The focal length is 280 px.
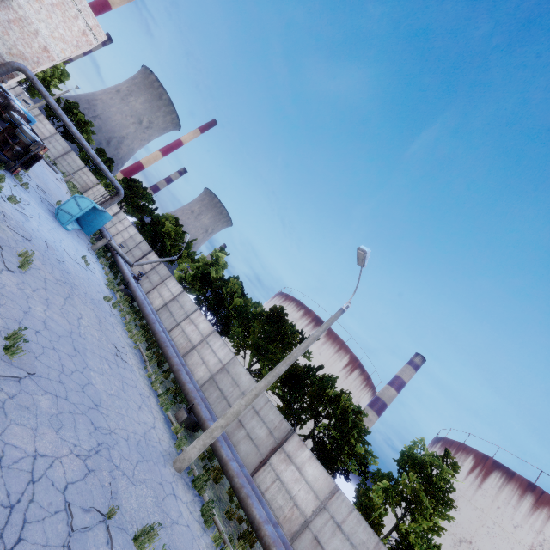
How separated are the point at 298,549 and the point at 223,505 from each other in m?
3.48

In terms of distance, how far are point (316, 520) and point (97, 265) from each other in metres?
21.3

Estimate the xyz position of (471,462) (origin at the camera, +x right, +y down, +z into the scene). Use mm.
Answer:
(44383, 42441, 62156)

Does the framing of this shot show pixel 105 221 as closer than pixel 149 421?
No

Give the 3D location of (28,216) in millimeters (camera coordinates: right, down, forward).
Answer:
(-12961, -3054, 14477)

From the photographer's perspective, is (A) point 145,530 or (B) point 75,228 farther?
(B) point 75,228

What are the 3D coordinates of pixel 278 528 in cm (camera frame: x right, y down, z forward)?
(11, 921, 997)

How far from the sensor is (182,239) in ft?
120

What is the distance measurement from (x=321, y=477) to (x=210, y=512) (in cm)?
556

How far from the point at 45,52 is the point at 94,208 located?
42.4 ft

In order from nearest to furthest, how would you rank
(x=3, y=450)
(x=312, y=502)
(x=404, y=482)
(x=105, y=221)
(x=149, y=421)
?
(x=3, y=450) → (x=149, y=421) → (x=312, y=502) → (x=404, y=482) → (x=105, y=221)

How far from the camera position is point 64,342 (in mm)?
9102

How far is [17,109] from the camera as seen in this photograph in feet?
60.1

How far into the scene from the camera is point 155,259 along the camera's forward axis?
91.7ft

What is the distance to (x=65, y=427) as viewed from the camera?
256 inches

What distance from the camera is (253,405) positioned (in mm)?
15062

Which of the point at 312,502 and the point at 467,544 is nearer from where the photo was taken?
the point at 312,502

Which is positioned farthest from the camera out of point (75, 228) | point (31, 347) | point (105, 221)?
point (105, 221)

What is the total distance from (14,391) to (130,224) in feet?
109

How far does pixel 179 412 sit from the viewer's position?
12.9 meters

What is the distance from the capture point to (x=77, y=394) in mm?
7762

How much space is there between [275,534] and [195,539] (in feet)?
9.81

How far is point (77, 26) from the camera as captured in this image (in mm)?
23469
